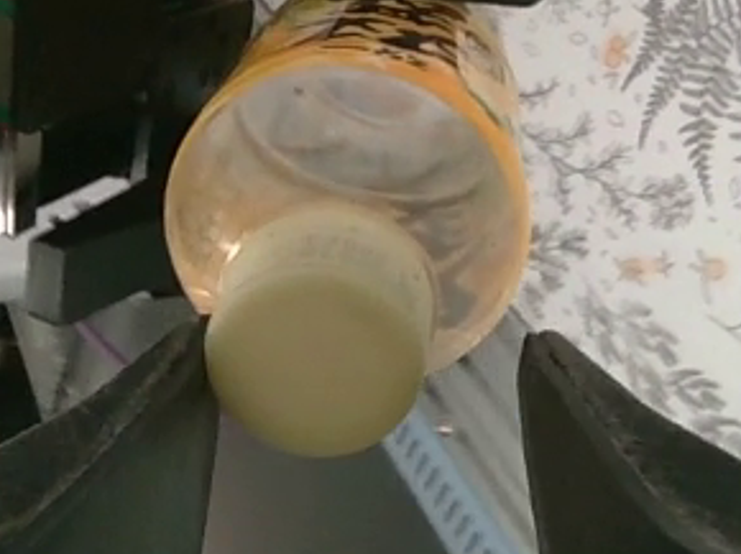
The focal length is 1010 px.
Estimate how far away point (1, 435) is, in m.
1.373
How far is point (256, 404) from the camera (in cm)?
13.2
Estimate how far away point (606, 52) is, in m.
0.449
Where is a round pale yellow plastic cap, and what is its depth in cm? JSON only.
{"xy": [318, 345], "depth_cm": 12.9}
